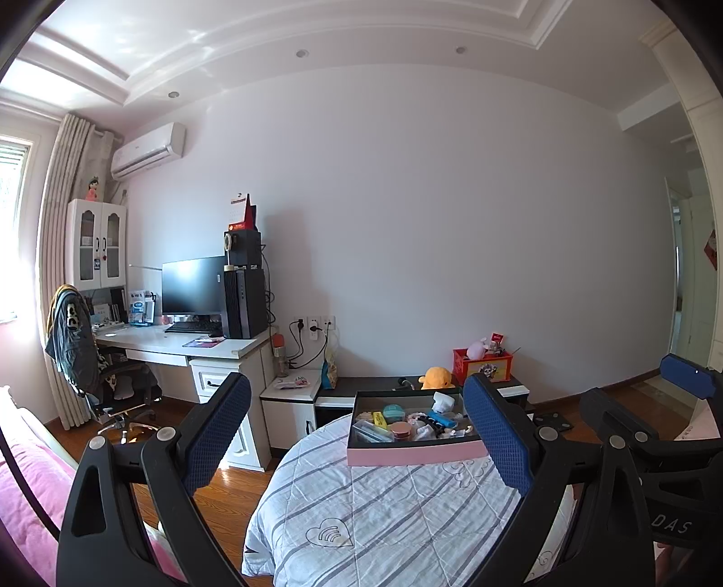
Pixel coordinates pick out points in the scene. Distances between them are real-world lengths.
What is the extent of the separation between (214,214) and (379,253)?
1151 mm

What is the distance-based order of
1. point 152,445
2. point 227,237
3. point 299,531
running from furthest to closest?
point 227,237 → point 299,531 → point 152,445

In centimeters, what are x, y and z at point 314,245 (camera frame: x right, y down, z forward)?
(-28.1, -28.6, 164.5)

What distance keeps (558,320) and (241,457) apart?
2184 mm

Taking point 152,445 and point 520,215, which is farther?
point 520,215

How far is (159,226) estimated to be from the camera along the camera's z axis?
5.551 feet

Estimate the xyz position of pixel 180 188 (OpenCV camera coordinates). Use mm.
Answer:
(-1345, -794, 1664)

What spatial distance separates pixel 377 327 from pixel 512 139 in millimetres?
1616

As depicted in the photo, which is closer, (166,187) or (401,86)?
(401,86)

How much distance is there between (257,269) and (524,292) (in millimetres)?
1660

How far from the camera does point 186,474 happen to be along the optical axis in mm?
60

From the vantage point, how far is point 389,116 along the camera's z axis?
1.568 m

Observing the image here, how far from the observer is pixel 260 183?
163.7 cm

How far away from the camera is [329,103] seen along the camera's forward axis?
5.170 ft

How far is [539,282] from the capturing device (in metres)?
1.593

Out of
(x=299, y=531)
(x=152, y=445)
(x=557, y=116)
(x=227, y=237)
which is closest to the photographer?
(x=152, y=445)

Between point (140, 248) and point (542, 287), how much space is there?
9.913 ft

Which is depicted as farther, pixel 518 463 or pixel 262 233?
pixel 262 233

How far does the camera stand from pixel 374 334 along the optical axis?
5.452ft

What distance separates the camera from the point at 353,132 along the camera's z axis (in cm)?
158.8

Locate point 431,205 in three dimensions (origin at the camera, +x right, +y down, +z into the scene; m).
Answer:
(0.429, -0.536, 1.600)

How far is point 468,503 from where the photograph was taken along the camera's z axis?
1.087 feet

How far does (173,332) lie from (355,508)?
5.391 ft
